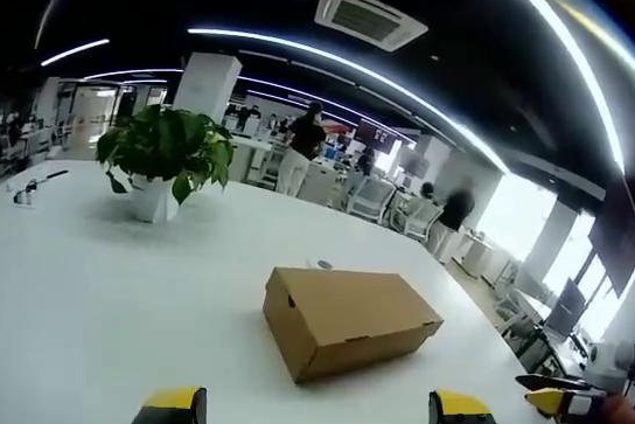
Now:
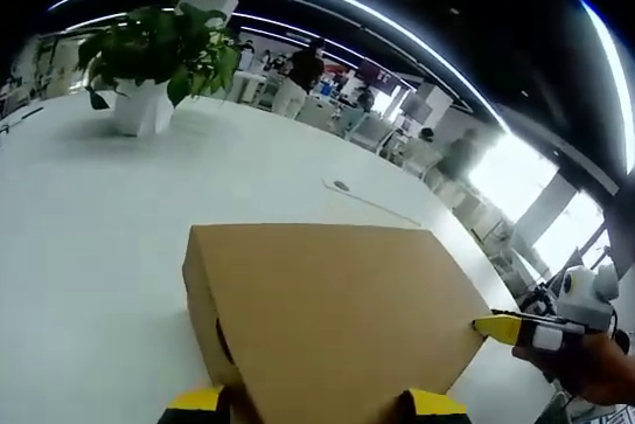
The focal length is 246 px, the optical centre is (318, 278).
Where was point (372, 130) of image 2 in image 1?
[374, 192]
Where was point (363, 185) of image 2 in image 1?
[349, 258]
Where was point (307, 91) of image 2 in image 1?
[310, 158]
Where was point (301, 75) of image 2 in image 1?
[302, 143]
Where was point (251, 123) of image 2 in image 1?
[252, 205]
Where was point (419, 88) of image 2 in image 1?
[418, 140]
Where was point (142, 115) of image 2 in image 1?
[156, 204]
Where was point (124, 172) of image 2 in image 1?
[144, 257]
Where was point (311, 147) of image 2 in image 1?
[304, 226]
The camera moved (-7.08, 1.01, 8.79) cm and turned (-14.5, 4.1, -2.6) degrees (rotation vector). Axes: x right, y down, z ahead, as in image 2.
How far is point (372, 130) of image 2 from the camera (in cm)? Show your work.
Match in image 1: (374, 192)
Lens distortion: too large to triangulate
Estimated depth ≈ 230.1 cm
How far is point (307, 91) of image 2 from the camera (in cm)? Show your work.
Match in image 1: (310, 158)
Lens distortion: too large to triangulate
Estimated depth ≈ 205.4 cm
